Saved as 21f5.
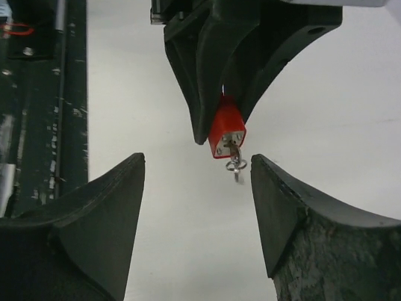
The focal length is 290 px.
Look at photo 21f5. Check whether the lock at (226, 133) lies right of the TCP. yes
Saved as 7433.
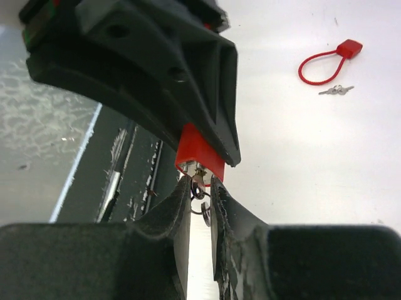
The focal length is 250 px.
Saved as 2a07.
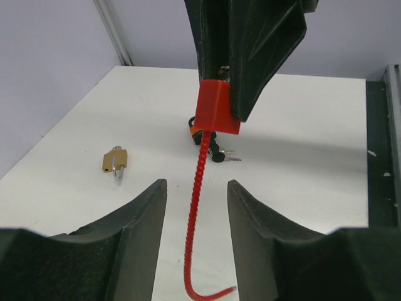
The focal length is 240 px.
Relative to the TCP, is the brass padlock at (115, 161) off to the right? no
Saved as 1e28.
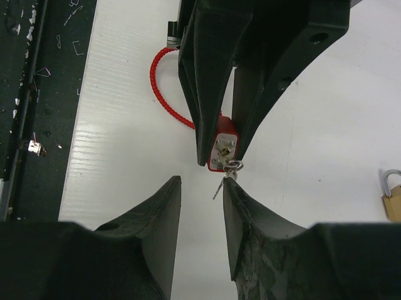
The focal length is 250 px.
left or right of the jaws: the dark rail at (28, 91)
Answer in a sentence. I'd say left.
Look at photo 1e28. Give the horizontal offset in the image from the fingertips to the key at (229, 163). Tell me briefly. Estimate: 1.9 cm to the right.
